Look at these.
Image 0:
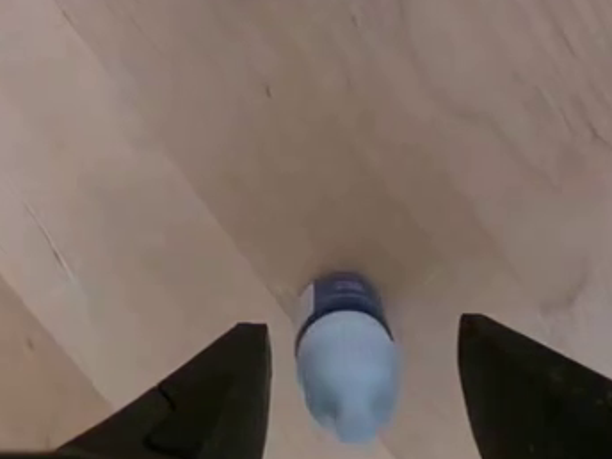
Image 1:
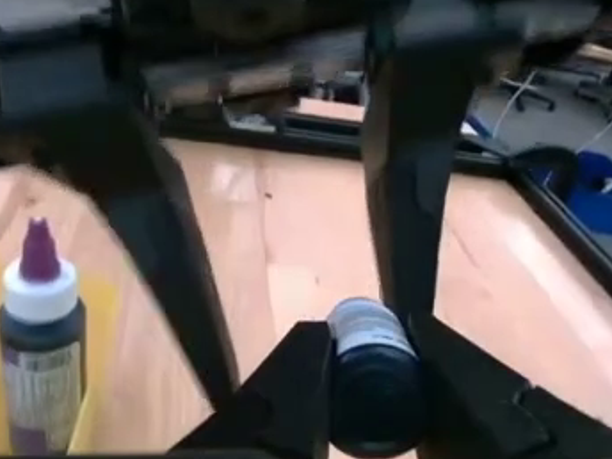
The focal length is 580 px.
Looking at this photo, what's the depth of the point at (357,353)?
0.086 m
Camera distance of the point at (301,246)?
0.467 m
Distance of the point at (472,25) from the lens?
0.116 m
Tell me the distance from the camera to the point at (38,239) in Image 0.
0.125 m
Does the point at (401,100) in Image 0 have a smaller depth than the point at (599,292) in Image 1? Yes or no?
Yes
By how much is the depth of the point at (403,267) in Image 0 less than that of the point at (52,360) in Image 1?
0.106 m
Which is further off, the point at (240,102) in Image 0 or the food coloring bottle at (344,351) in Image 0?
The point at (240,102) in Image 0
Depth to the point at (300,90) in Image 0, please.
0.119 m
